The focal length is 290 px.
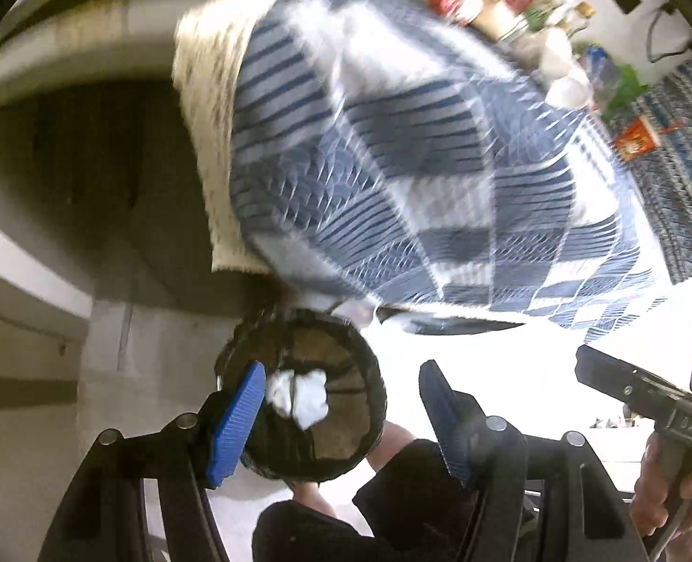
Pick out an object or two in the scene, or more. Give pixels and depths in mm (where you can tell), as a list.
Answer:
- blue-and-white patchwork quilted cloth [389, 165]: 173 mm
- round black mesh bin [314, 392]

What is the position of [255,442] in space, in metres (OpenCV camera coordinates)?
(-0.136, 0.242, 0.374)

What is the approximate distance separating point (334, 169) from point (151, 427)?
3.006 feet

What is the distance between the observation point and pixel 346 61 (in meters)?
0.103

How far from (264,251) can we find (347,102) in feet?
0.531

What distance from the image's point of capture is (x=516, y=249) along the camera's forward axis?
24.8cm

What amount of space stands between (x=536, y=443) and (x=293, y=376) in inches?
17.01

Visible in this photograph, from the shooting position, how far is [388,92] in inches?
4.64

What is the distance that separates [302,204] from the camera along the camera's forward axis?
18.0 cm

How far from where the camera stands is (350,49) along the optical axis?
0.100 metres

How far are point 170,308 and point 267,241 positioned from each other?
2.440ft

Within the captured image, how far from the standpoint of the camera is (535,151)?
0.460 feet

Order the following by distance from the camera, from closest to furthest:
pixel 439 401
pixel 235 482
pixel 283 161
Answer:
1. pixel 439 401
2. pixel 283 161
3. pixel 235 482

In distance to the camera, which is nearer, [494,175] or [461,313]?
[494,175]

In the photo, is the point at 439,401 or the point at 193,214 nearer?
the point at 439,401

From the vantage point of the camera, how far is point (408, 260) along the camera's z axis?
0.975 feet

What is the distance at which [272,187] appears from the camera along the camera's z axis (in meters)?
0.164

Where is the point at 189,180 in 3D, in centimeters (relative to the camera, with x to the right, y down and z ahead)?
(-13.5, -8.9, 21.6)
